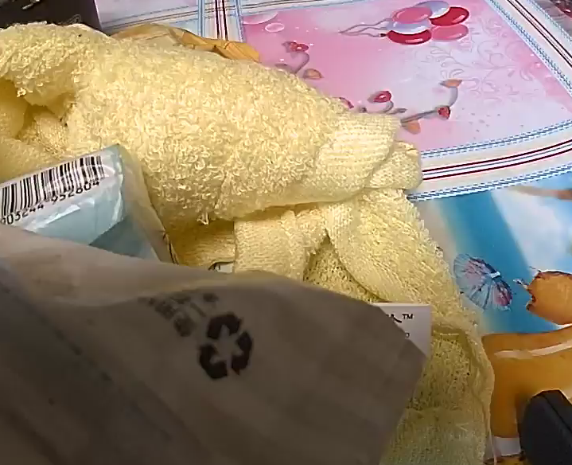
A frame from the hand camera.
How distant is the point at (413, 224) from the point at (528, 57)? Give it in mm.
122 mm
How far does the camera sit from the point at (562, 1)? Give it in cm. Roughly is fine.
21 cm
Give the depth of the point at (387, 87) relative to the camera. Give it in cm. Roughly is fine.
19 cm
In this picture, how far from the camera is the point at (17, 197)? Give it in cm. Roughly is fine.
9 cm
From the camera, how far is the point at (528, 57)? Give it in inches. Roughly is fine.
7 in
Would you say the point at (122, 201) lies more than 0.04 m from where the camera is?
yes
